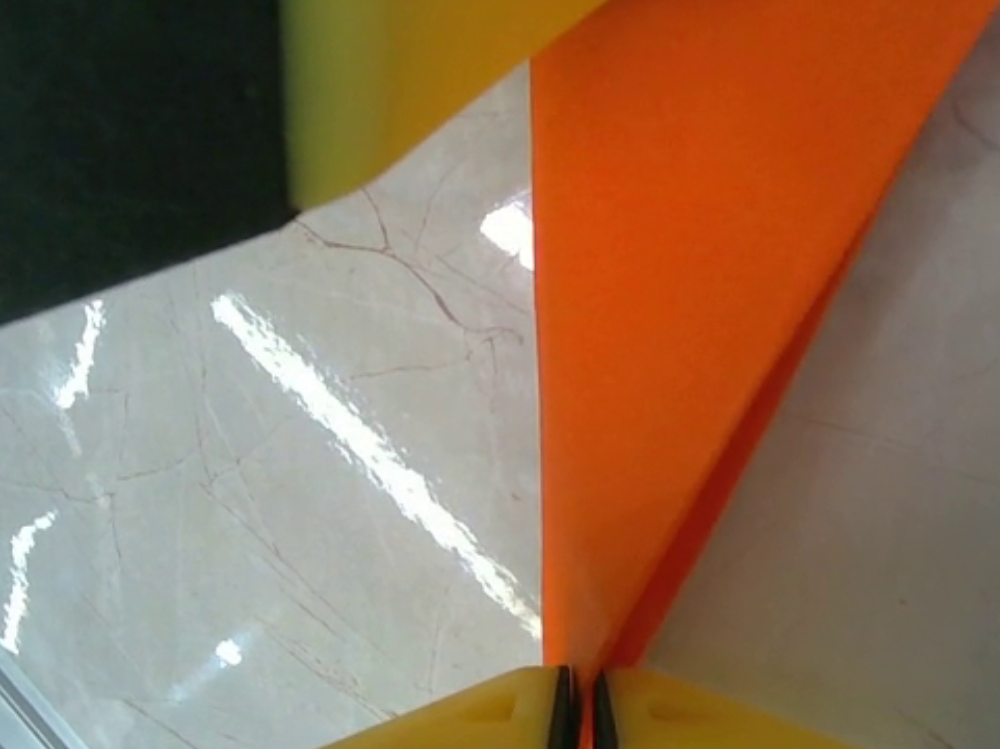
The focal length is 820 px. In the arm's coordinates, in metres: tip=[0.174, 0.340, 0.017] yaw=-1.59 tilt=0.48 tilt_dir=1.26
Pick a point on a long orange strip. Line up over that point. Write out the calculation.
Long orange strip: at (728, 117)
Where the gripper would land: (585, 703)
Error right in the picture ≈ 0.014 m
Error up in the picture ≈ 0.063 m
Picture right, in the arm's axes = (cos(yaw), sin(yaw)) = (cos(-1.59), sin(-1.59)) = (-0.019, -1.000)
Picture up, in the arm's axes = (-sin(yaw), cos(yaw)) = (1.000, -0.019)
Move = error right · picture right + error up · picture up = 0.014 · (-0.019, -1.000) + 0.063 · (1.000, -0.019) = (0.063, -0.015) m
Goal = tip + move = (0.174, 0.340) + (0.063, -0.015) = (0.237, 0.325) m
Distance to move = √(0.063² + (-0.015)²) = 0.065 m
Lined up already (within 0.02 m)? 0.065 ≥ 0.02, so no
